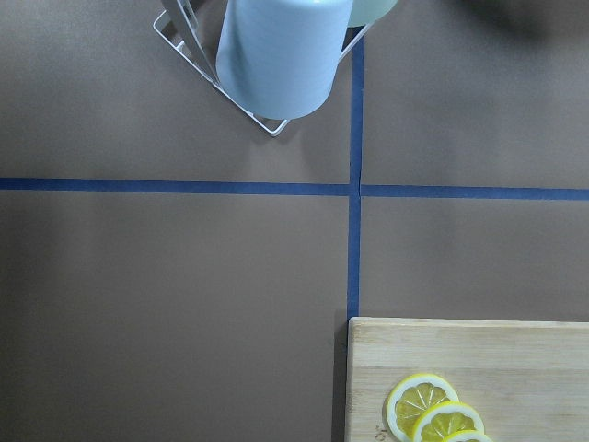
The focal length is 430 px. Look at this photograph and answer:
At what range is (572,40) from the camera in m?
0.36

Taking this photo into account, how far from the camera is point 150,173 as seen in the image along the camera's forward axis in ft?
1.17

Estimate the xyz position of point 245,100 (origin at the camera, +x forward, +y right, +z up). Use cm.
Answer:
(25.5, -3.0, 7.3)

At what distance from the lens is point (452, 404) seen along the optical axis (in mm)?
336

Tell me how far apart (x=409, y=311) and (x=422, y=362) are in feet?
0.14

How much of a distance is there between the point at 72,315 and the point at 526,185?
1.297ft

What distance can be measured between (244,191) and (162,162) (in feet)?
0.24

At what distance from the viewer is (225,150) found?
356 millimetres

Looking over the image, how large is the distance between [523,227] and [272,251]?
21.2 cm

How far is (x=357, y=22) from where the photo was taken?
0.880ft

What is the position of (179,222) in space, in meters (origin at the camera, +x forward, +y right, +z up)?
(0.356, -0.096, 0.001)

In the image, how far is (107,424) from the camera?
355 mm

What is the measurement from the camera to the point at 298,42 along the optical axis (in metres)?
0.21

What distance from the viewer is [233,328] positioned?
0.36 metres

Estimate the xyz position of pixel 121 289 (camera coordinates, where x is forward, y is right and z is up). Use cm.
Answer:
(35.5, -14.3, -5.5)

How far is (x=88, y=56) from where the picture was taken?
13.93 inches

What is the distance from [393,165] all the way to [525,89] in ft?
0.42

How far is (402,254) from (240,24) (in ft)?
0.74
